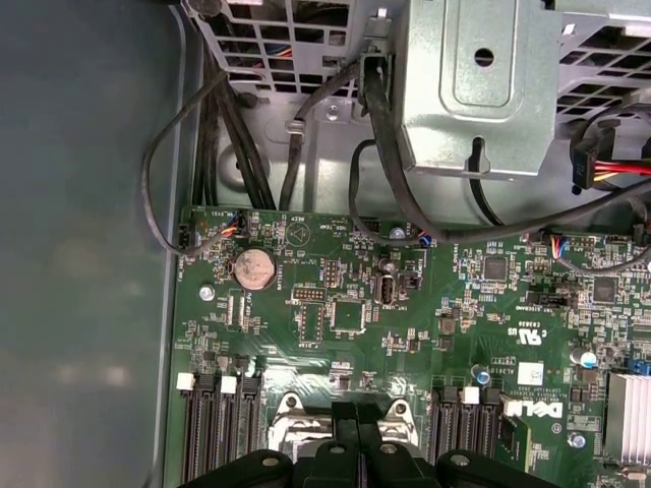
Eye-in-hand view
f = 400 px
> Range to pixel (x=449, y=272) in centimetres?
21
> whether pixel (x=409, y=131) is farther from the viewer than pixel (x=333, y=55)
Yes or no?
No
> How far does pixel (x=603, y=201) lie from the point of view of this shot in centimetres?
19
